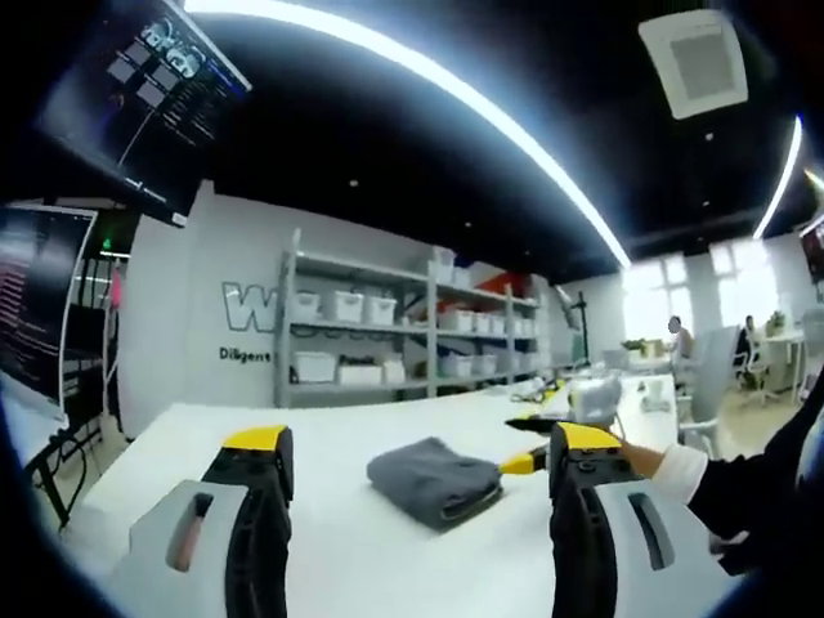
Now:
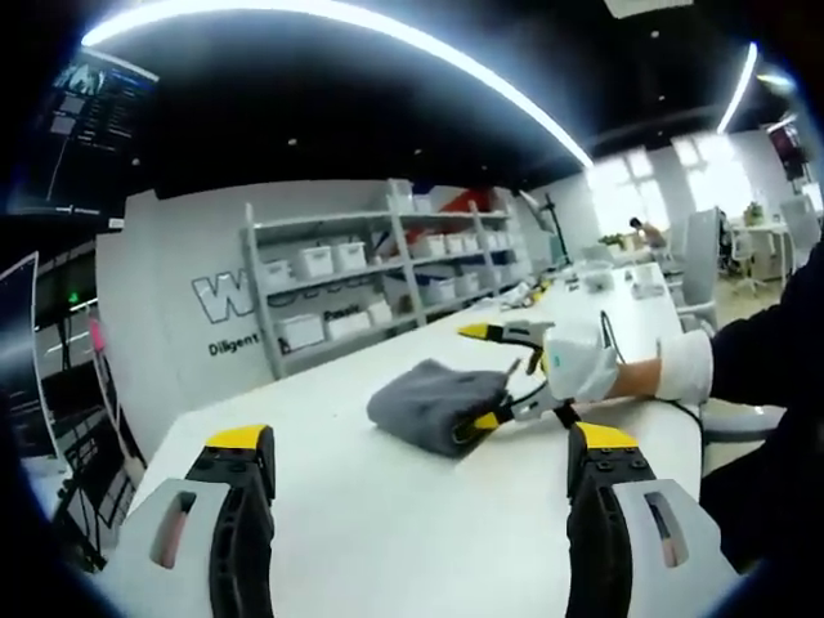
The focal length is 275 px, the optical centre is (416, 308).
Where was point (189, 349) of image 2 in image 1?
[201, 344]
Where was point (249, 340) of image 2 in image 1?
[260, 357]
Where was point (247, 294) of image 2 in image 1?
[272, 314]
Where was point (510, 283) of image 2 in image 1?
[526, 373]
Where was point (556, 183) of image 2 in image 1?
[592, 280]
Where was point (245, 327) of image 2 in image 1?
[260, 344]
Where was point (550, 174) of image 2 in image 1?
[587, 270]
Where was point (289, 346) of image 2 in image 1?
[297, 377]
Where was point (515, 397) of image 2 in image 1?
[506, 490]
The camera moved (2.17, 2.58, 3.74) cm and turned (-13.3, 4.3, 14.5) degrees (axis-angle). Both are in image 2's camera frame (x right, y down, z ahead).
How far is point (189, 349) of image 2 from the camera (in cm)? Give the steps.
Same point in image 1: (201, 344)
Lens distortion: too large to triangulate
Depth ≈ 184.7 cm
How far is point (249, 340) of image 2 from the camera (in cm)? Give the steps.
Same point in image 1: (260, 357)
Lens distortion: too large to triangulate
Depth ≈ 227.9 cm
